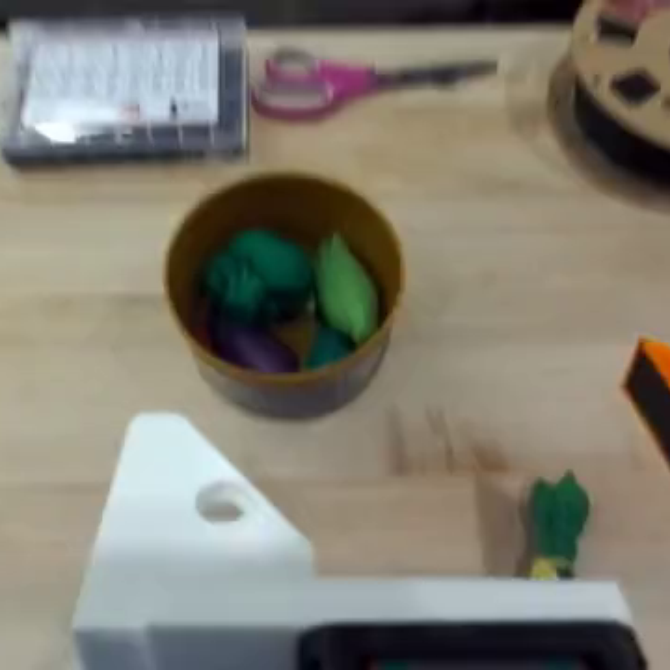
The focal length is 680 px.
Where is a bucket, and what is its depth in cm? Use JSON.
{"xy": [300, 205], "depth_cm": 44.7}
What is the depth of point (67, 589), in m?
0.407
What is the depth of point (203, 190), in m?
0.536
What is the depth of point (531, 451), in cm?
44.1
